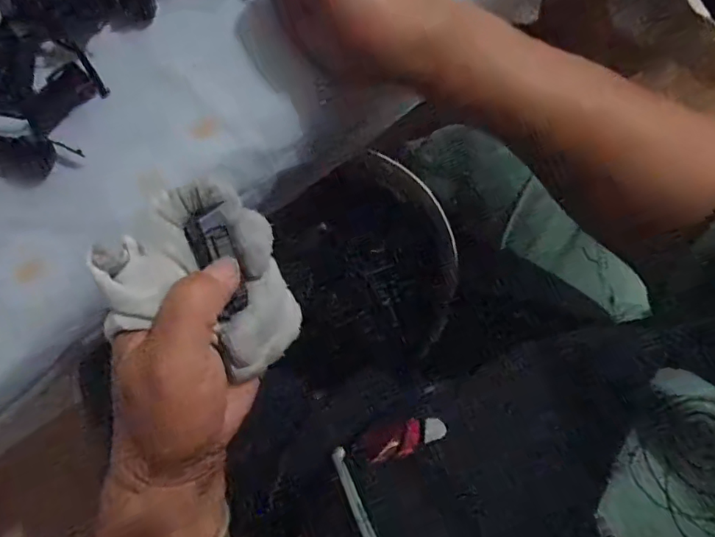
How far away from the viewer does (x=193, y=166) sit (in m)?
0.30

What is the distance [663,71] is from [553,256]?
0.18 meters

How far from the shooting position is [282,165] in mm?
319

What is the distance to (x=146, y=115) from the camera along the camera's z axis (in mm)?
305

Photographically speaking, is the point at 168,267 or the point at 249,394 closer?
the point at 168,267

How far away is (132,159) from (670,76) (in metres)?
0.42

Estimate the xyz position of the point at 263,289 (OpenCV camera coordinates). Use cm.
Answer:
(-4.4, 0.9, 23.3)

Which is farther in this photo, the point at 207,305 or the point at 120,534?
the point at 120,534

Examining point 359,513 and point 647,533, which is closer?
point 647,533

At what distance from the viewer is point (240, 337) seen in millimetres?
222

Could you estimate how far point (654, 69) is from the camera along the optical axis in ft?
1.38

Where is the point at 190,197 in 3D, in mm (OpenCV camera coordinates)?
(-76, -33, 224)

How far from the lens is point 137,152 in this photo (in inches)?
11.88

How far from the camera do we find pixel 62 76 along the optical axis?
0.989ft

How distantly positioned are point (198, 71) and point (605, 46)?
13.95 inches

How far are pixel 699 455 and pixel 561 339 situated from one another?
0.26 metres

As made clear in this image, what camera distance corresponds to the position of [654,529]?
191 mm

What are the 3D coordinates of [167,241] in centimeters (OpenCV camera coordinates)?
(-8.6, -1.3, 22.4)

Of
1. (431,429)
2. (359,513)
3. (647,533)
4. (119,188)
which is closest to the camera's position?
(647,533)

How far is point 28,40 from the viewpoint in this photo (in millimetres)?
302

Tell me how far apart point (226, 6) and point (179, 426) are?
0.843 ft

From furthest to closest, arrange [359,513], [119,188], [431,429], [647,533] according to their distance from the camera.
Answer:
[119,188], [431,429], [359,513], [647,533]

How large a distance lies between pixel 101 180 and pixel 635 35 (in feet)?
1.41
